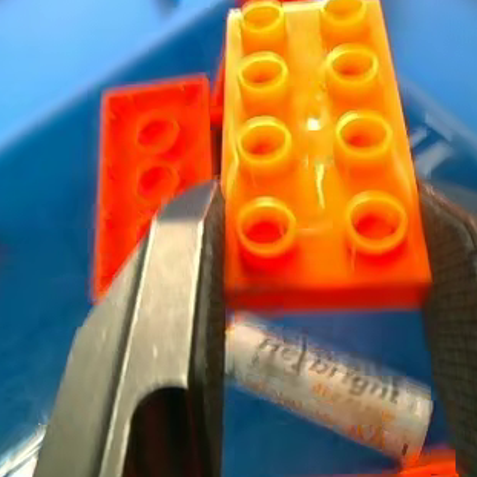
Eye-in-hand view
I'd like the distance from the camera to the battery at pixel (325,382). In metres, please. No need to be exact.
0.13 metres.
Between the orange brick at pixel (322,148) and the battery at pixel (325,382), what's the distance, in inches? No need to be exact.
2 inches.
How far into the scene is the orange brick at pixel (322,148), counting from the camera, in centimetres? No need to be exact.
10 centimetres.
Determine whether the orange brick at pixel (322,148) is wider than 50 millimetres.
Nope.
